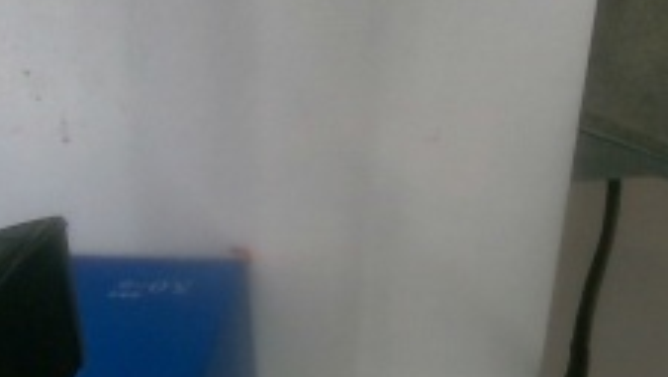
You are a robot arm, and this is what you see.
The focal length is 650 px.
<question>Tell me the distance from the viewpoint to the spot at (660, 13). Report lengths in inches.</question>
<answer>About 13.7in</answer>
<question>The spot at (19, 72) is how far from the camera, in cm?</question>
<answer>About 27.3cm</answer>
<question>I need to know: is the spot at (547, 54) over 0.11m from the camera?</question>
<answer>Yes</answer>
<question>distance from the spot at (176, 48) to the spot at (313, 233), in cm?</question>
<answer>About 9.8cm</answer>
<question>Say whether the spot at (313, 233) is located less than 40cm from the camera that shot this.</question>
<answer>Yes</answer>
